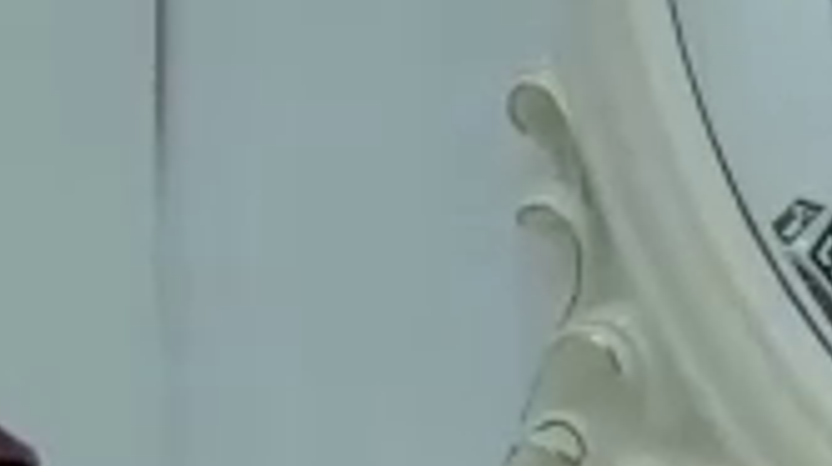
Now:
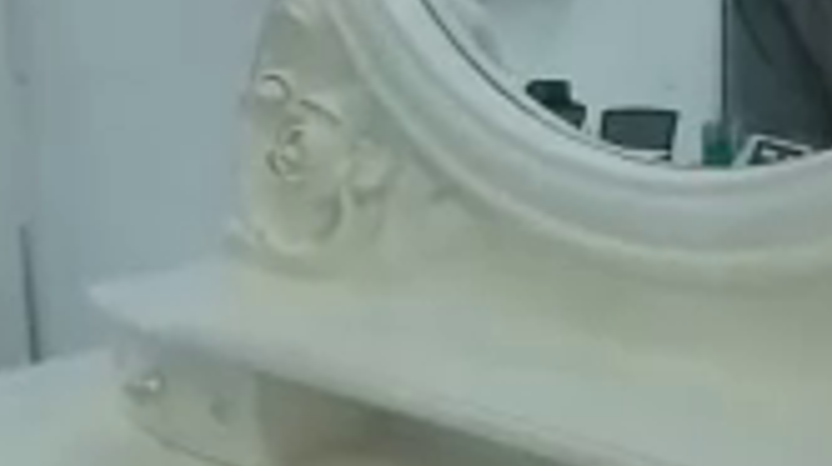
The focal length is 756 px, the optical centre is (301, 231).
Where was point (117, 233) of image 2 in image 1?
out of view
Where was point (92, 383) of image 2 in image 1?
out of view
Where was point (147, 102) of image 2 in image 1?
[341, 399]
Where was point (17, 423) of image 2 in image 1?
out of view
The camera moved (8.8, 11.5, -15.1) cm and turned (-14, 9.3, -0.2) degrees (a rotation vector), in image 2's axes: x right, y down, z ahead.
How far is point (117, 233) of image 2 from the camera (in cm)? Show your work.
Match in image 1: out of view, so can't triangulate
Depth by eye ≈ 81.4 cm
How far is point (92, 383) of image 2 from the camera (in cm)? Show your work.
Match in image 1: out of view, so can't triangulate
Depth by eye ≈ 58.7 cm
